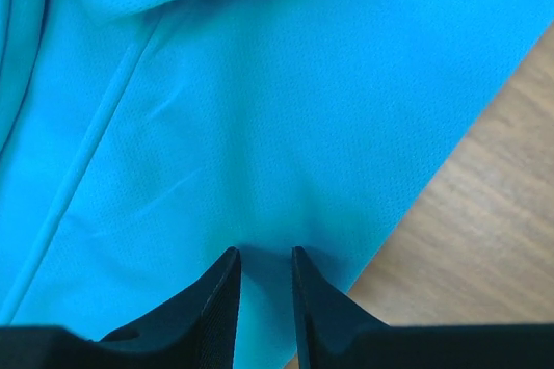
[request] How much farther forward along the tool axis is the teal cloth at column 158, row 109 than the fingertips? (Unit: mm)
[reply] About 40 millimeters.
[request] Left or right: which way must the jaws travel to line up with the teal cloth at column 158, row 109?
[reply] Left.
